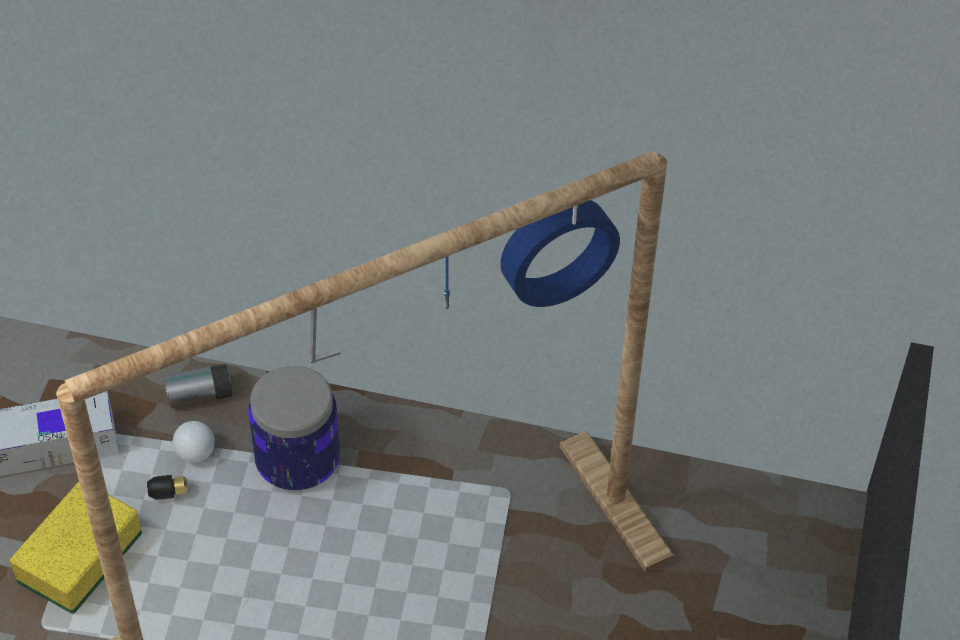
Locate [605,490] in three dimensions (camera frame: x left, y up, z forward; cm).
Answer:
(-11.9, -16.2, 183.3)

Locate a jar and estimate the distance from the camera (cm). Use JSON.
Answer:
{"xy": [294, 428], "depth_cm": 176.5}

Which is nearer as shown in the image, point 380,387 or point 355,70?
point 380,387

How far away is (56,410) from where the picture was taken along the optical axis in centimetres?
184.3

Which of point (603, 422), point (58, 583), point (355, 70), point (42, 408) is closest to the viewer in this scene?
point (58, 583)

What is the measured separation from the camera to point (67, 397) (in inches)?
52.26

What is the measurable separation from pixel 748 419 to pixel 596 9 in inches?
37.48

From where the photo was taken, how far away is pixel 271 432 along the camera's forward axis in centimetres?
177.3

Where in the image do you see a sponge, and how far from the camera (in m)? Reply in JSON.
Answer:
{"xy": [69, 551], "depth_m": 1.749}

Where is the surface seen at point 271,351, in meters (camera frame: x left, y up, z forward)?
(0.328, -0.050, 3.038)

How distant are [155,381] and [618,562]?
19.57 inches

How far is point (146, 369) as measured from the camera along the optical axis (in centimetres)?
134.0

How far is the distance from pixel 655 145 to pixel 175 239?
32.90 inches

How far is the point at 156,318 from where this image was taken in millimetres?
3078

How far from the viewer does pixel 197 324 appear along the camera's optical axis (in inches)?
120.90

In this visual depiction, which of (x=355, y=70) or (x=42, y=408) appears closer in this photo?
(x=42, y=408)

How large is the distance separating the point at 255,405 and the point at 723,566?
459 millimetres

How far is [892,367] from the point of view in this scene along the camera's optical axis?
3034 mm

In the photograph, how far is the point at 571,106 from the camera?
3392 millimetres
